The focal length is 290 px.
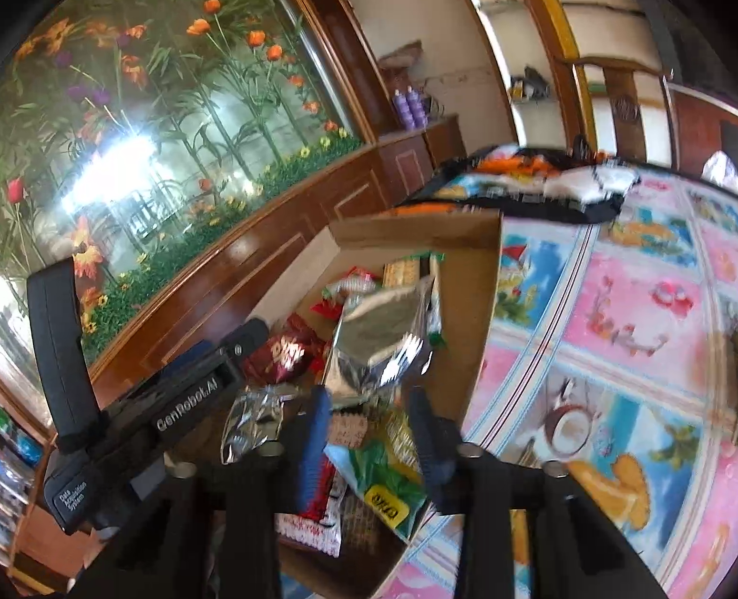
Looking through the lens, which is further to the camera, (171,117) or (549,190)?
(171,117)

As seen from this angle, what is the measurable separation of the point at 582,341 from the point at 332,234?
0.29m

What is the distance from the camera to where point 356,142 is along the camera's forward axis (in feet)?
3.97

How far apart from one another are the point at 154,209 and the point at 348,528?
3.327 feet

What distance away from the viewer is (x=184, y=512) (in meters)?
0.05

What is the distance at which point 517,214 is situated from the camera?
30.4 centimetres

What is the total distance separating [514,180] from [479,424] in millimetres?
366

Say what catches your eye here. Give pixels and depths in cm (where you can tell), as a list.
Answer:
- silver packet (381, 341): 16.5 cm
- green packet (385, 484)
- colourful patterned cloth (624, 322)

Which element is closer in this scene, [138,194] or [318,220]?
[138,194]

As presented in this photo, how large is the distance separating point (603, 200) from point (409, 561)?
15.29 inches

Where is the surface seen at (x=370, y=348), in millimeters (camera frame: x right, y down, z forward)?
(1, 28, 163)

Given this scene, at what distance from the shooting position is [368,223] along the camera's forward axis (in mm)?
322

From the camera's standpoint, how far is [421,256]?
25.5 centimetres

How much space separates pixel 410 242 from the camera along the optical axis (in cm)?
30.9

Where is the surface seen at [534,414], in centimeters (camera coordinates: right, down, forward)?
(9.9, 6.6, 14.3)

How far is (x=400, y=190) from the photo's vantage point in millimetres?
1395

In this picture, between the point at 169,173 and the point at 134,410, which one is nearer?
the point at 134,410

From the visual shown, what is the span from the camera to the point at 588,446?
11.3 centimetres
